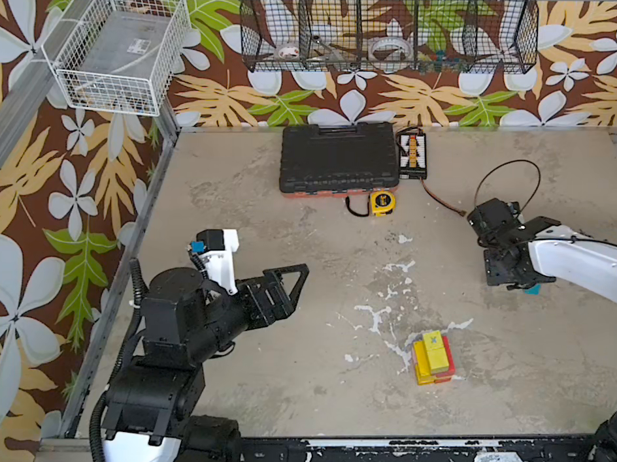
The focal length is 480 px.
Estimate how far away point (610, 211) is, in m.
1.076
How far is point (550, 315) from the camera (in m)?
0.928
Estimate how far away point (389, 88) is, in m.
1.167
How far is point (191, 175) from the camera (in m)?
1.154
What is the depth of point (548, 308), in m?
0.932
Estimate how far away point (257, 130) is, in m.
1.272
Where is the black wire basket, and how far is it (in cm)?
(459, 19), 98.2 cm
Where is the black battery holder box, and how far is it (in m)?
(412, 147), 1.168 m
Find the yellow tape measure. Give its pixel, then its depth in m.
(383, 201), 1.058 m
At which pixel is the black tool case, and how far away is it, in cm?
(340, 158), 113.3 cm
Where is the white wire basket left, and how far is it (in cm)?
(123, 44), 87.9 cm
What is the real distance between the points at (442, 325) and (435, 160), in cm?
42.0
